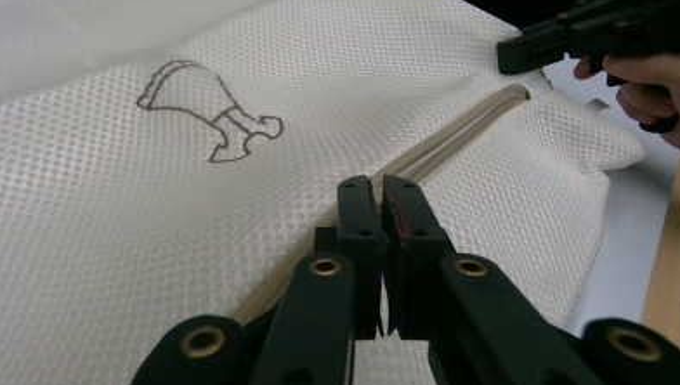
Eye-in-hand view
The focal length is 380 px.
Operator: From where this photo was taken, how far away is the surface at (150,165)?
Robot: The distance from the camera to the surface at (150,165) is 19.8 cm.
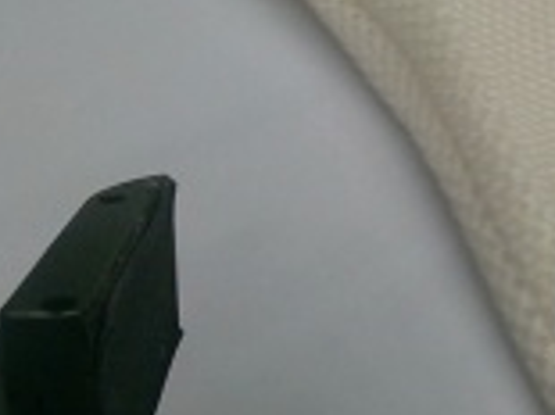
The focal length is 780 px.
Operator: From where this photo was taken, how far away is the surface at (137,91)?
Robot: The distance from the camera to the surface at (137,91) is 20.0 cm.
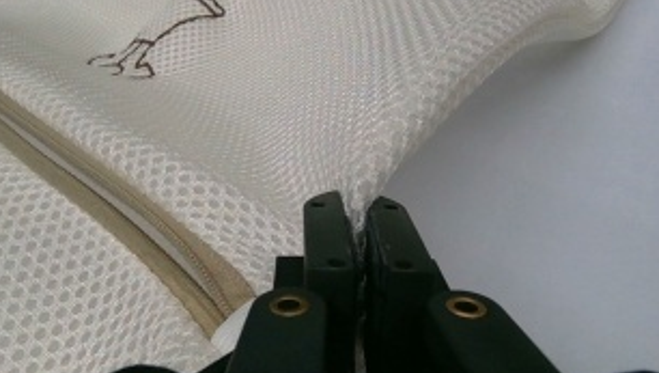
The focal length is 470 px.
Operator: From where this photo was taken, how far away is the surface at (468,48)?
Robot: The distance from the camera to the surface at (468,48) is 15.3 cm.
